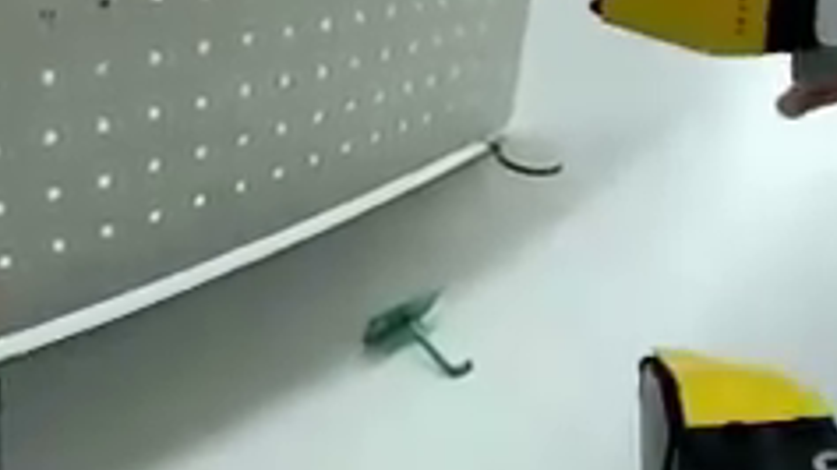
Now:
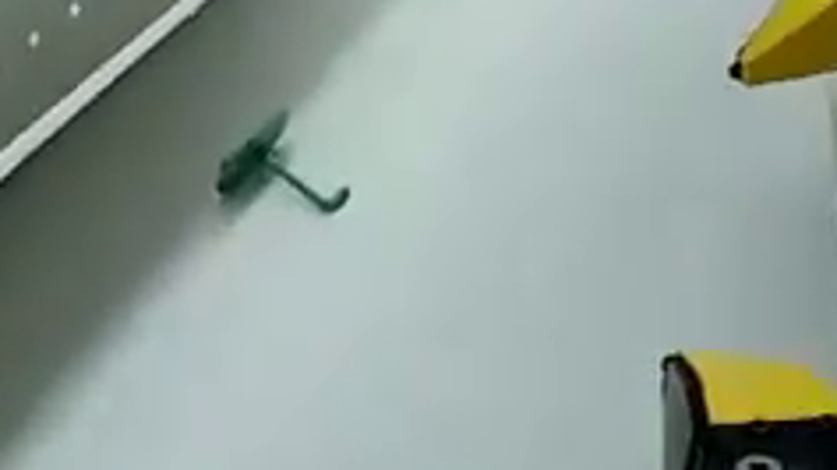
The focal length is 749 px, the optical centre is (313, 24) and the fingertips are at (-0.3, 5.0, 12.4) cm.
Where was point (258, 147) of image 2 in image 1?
[406, 315]
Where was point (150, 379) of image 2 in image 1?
[263, 467]
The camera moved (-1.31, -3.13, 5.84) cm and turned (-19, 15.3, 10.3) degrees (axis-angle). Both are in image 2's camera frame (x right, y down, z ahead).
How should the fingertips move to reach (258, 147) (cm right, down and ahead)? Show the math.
Match in image 1: (406, 315)
Lens distortion: too large to triangulate
Estimated depth: about 30.2 cm
Right of the camera = (x - centre x) * depth / focal length = (258 - 313) * 30.2 / 749 = -2.2 cm
Down from the camera = (y - centre y) * depth / focal length = (147 - 24) * 30.2 / 749 = 5.0 cm
From the fingertips = (right, down, depth) - fingertips = (-2.2, 5.0, 30.2) - (-0.3, 5.0, 12.4) = (-1.9, 0.0, 17.8) cm
Between the fingers? no
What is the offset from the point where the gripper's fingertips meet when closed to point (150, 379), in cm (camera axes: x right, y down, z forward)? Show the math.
Match in image 1: (263, 467)
Lens distortion: too large to triangulate
Estimated depth: about 22.7 cm
Right of the camera: about -5.5 cm
Down from the camera: about 11.9 cm
From the fingertips = (right, down, depth) - fingertips = (-5.5, 11.9, 22.7) - (-0.3, 5.0, 12.4) = (-5.2, 6.9, 10.3) cm
Between the fingers? no
